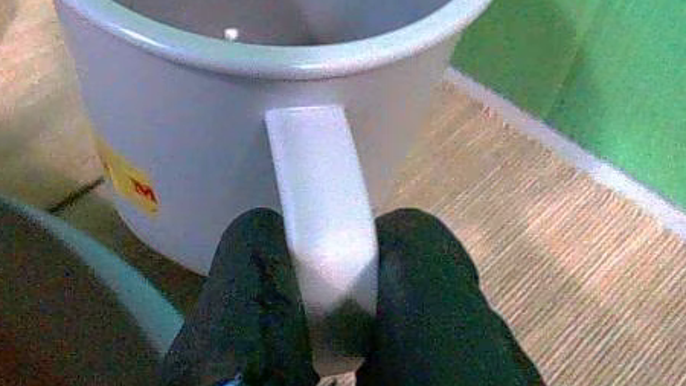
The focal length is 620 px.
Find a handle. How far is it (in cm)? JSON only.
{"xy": [330, 221], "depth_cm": 8.0}
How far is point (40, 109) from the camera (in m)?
0.200
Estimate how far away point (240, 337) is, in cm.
6.4
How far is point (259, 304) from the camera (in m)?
0.068
